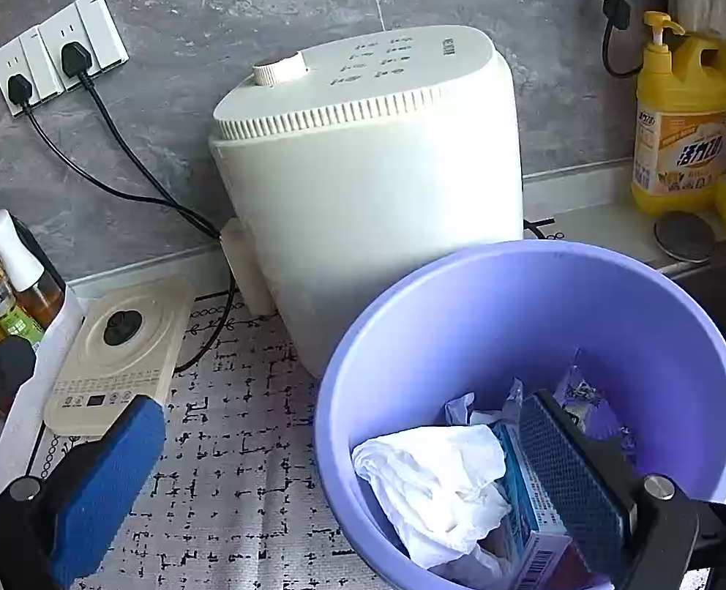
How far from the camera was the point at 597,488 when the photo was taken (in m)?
0.07

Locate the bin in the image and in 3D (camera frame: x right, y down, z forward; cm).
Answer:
[529,320], at (10.1, 1.6, 26.0)

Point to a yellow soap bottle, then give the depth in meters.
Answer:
(684,124), 0.368 meters

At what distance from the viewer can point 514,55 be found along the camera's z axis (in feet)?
1.31

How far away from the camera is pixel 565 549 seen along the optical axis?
177 millimetres

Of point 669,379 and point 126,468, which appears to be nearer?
point 126,468

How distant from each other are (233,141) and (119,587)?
36.6cm

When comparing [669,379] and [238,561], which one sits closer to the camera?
[669,379]

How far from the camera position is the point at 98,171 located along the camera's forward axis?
1.486 feet

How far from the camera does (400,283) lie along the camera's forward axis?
0.24 metres

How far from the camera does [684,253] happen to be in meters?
0.41

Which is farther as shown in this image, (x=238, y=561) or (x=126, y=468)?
(x=238, y=561)

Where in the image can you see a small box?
[537, 526]

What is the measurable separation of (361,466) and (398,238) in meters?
0.13

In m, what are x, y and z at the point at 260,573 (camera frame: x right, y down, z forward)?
(-0.074, 0.211, 0.286)

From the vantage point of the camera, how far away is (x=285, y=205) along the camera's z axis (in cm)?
25.5

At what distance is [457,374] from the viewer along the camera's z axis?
0.29 metres

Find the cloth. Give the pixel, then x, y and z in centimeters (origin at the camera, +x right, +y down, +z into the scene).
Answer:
[222,569], at (-10.5, 21.5, 29.0)

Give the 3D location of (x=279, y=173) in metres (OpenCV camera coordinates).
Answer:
(-0.046, -0.067, 0.240)

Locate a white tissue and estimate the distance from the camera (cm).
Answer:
[434, 482], 17.4 cm

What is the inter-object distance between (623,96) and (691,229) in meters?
0.17

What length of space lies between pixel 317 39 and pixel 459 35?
16.6 centimetres
